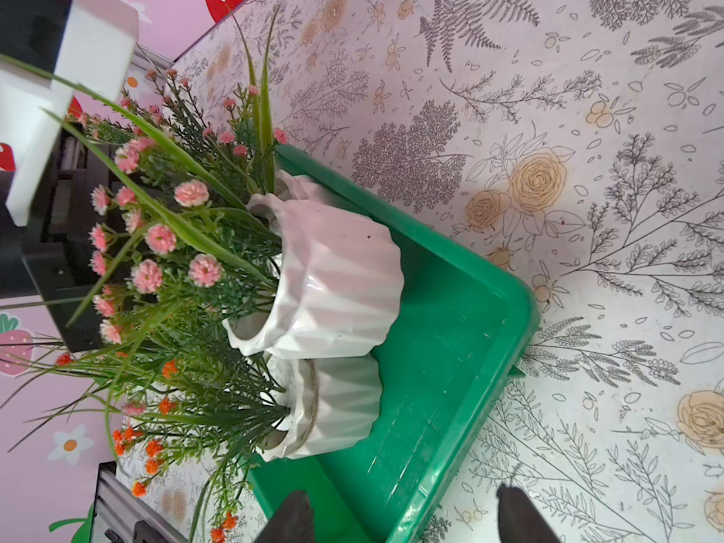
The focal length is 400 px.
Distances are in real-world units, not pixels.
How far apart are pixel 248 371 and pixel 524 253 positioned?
20.3cm

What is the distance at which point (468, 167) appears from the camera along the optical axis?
30.3 cm

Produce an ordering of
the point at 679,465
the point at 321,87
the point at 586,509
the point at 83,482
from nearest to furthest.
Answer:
the point at 679,465
the point at 586,509
the point at 321,87
the point at 83,482

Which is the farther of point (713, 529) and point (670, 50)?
point (670, 50)

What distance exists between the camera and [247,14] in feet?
2.01

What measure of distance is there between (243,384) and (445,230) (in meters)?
0.18

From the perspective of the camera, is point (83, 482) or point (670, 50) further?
point (83, 482)

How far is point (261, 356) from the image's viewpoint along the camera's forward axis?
284 millimetres

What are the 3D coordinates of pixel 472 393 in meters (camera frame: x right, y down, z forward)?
(0.060, 0.062, 0.205)

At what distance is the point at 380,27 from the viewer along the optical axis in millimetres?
401

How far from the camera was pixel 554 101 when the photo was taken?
0.861ft

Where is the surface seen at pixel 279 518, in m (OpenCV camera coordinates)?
(-0.017, 0.048, 0.083)

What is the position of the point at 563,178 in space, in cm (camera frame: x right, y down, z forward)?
(13.3, -5.6, 24.9)

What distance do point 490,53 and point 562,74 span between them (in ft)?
0.21

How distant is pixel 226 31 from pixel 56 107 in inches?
22.53

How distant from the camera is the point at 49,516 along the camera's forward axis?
720mm

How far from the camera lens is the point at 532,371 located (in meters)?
0.24

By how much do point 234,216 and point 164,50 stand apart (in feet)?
2.62

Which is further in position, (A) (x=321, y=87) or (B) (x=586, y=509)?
(A) (x=321, y=87)

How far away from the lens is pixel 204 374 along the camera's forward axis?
24.9cm

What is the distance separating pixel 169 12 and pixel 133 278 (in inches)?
28.57

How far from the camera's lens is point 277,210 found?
199 millimetres

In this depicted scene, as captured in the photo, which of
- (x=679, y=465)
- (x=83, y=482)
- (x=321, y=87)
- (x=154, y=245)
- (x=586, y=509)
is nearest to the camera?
(x=154, y=245)
